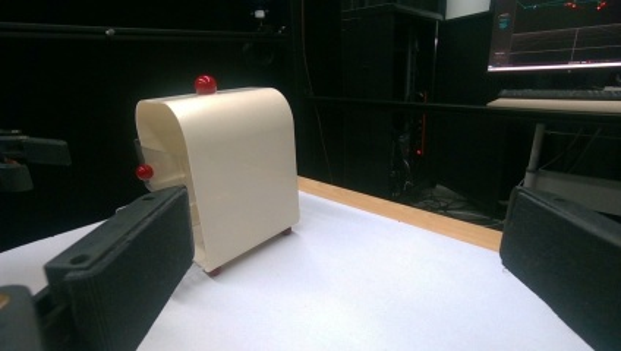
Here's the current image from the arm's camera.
<question>please estimate depth for the cream arched cabinet
[cm]</question>
<answer>37.2 centimetres or so.</answer>
<question>what is distance between the cream arched cabinet near (x=233, y=168) and the monitor near (x=555, y=34)
[cm]</question>
<answer>roughly 154.9 centimetres</answer>
<question>What's the actual width across the cream arched cabinet in cm?</question>
<answer>Around 18.7 centimetres, I'd say.</answer>
<question>Estimate the distance from the camera to the monitor. [cm]</question>
<answer>Looks like 130.0 centimetres.</answer>
